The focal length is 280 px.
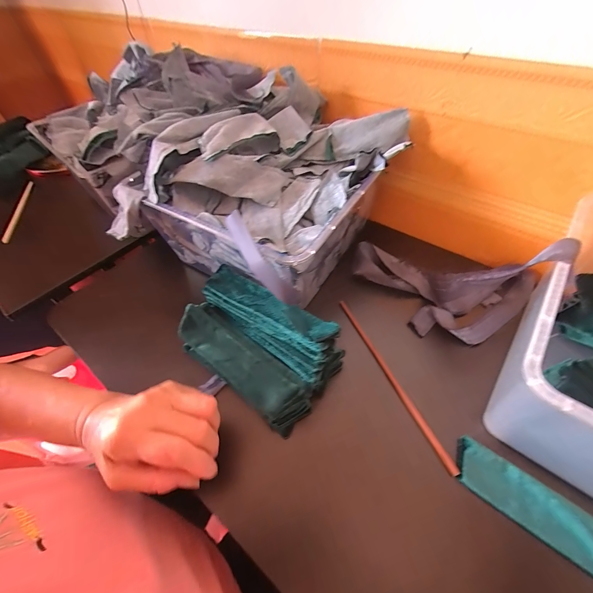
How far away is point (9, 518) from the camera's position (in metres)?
0.189

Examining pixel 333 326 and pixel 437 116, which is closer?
pixel 333 326

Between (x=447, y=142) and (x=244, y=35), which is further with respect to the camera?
(x=244, y=35)

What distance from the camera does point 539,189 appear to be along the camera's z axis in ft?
1.193

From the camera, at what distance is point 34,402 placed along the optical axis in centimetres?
27.8

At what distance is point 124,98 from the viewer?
45.6 centimetres

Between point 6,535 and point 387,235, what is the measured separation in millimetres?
670

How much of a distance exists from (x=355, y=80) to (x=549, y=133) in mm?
262

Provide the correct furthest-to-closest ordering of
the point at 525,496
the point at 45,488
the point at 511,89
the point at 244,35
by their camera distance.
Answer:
the point at 244,35 > the point at 511,89 > the point at 525,496 > the point at 45,488

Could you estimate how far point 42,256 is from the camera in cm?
70.0

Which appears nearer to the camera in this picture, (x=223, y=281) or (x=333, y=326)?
(x=333, y=326)

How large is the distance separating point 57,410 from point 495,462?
1.437 ft

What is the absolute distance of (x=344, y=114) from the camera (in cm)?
47.0

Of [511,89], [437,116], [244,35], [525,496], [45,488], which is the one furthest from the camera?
[244,35]

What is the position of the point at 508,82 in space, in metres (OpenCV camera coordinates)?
(0.244, -0.247, 0.325)

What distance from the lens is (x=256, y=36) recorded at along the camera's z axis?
1.714ft

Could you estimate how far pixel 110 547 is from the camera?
21.4 centimetres

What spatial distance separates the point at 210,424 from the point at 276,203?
0.905ft

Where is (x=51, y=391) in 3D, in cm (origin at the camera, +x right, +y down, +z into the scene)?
(-25.2, 9.7, 29.0)

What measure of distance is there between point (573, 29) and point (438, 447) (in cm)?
208.3

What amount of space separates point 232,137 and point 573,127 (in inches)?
15.36

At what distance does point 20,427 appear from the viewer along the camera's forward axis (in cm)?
26.0

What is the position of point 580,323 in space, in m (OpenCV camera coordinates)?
(0.365, 0.035, 0.363)
